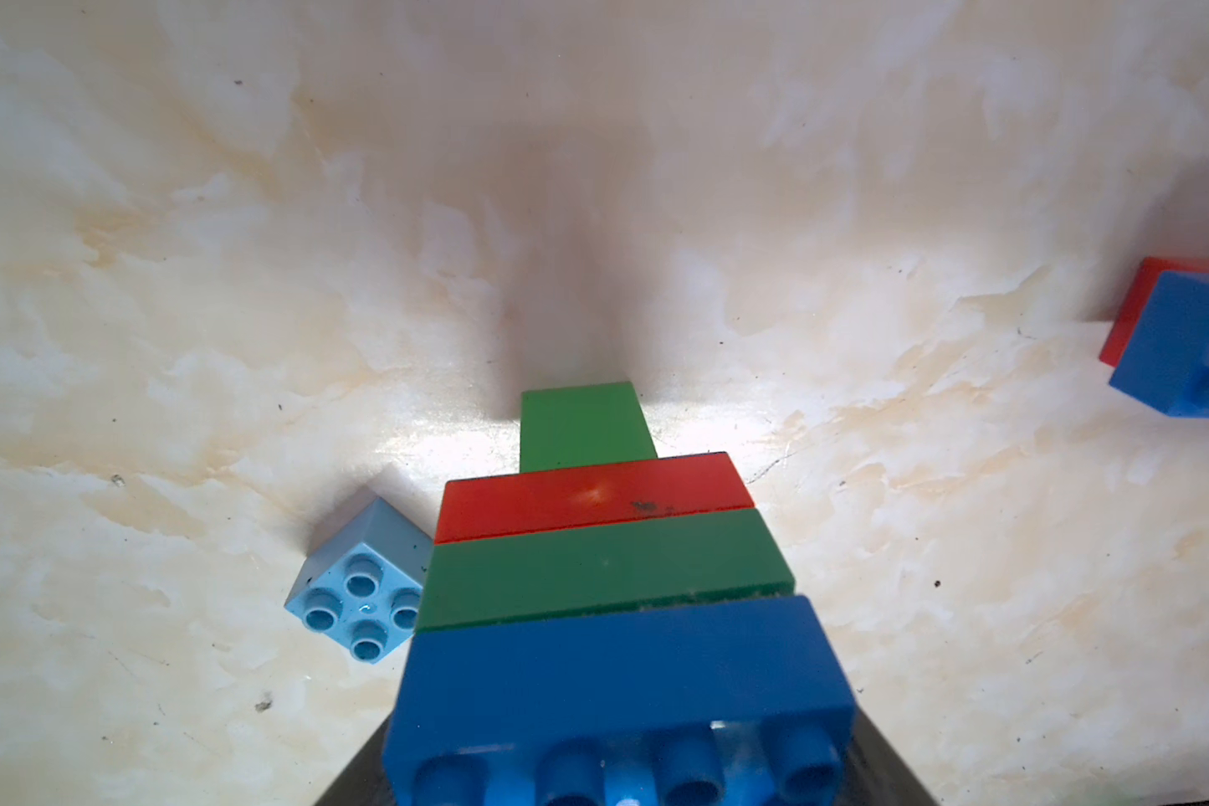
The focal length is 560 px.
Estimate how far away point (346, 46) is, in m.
0.12
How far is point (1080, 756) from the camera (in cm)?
29.7
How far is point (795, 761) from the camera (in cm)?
7.3
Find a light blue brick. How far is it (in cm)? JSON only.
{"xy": [360, 584], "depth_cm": 15.5}
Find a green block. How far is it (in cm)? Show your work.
Location: (705, 557)
Edge pixels: (425, 586), (779, 551)
Apparent size = √((779 − 425)² + (586 − 551)²) = 356 px
Actual size ≈ 6.2 cm
Distance = focal length × actual size ÷ apparent size = 560 × 6.2 ÷ 356 = 9.8 cm
